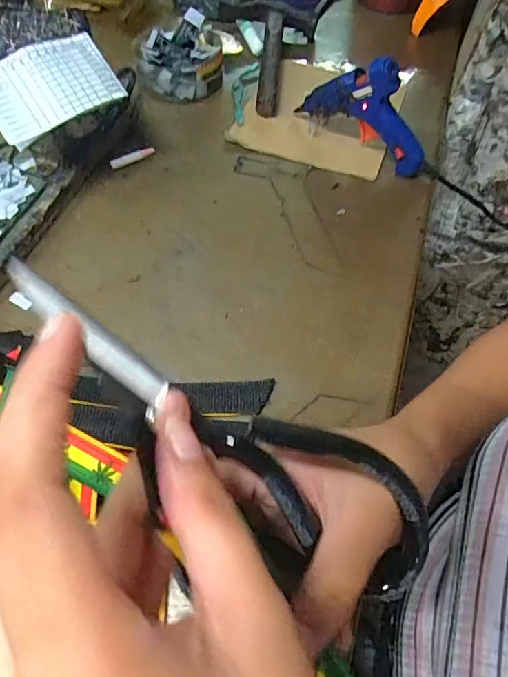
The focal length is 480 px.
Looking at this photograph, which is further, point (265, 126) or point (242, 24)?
point (242, 24)

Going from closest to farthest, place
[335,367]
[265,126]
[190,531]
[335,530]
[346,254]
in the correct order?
1. [190,531]
2. [335,530]
3. [335,367]
4. [346,254]
5. [265,126]

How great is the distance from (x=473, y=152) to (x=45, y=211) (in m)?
0.450

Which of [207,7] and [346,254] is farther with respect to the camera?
[207,7]

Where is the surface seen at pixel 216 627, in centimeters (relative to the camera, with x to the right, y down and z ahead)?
(-0.8, 6.5, 11.3)

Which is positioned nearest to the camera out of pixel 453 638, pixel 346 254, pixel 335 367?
pixel 453 638

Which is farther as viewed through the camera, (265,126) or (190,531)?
(265,126)

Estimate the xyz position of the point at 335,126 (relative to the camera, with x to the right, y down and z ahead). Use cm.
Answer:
(8.4, -21.9, 49.0)

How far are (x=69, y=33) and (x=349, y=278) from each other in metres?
0.313

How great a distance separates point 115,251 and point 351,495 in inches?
12.22

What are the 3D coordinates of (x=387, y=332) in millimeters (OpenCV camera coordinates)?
(106, -5, 381)

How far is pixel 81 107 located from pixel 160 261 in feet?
0.455

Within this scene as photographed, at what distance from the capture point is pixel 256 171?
47.7 centimetres

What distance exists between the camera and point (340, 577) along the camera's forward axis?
178mm

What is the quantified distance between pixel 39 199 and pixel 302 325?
0.262 m

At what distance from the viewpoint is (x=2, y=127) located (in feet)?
1.231

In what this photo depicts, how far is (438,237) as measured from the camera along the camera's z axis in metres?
0.598

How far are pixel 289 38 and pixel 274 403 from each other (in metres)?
0.504

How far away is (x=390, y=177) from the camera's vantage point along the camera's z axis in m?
0.467

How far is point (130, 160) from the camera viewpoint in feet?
1.568

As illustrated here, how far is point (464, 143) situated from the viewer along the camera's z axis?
535 millimetres

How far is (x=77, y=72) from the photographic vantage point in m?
0.392

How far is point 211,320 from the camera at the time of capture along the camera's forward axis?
1.279 ft
